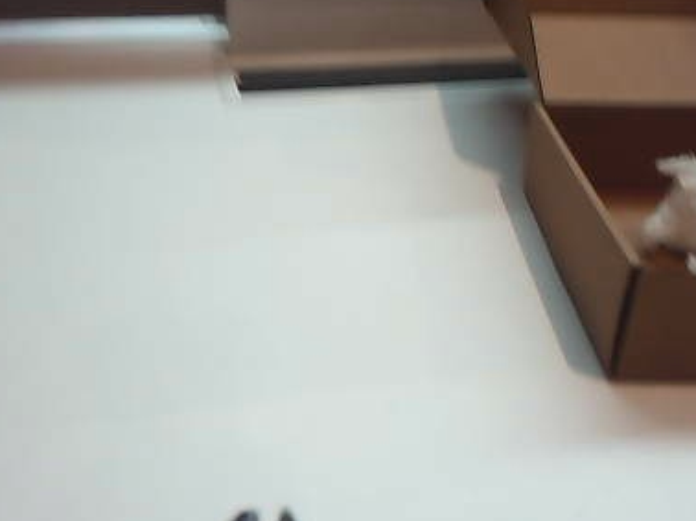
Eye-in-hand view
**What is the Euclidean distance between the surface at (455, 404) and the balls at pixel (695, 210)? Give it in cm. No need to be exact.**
19 centimeters

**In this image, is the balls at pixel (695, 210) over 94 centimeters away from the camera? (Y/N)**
N

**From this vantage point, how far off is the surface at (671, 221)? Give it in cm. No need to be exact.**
47 centimeters

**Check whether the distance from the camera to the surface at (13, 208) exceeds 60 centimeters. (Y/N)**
N

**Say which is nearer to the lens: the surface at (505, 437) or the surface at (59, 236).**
the surface at (505, 437)

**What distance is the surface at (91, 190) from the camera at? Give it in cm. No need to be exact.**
52 centimeters

